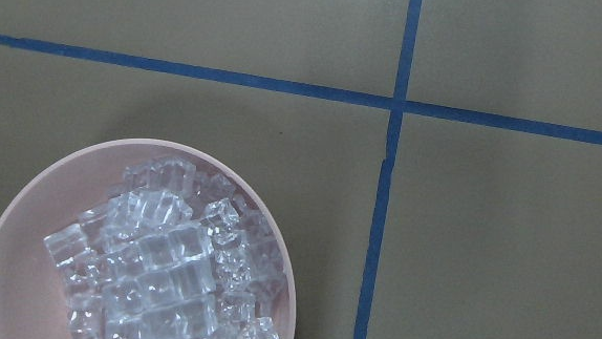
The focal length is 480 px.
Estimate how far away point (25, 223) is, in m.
0.319
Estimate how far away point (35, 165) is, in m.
0.408
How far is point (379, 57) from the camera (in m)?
0.397
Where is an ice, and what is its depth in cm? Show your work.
Pixel: (67, 242)
Edge pixels: (61, 231), (73, 256)
Size in the image = √((73 − 61)² + (256 − 231)²) = 28 px
True size ≈ 1.9 cm
Depth = focal length × true size ÷ size in the image = 480 × 1.9 ÷ 28 = 32.6 cm
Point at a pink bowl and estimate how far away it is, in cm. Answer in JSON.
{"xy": [72, 185], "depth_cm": 33.1}
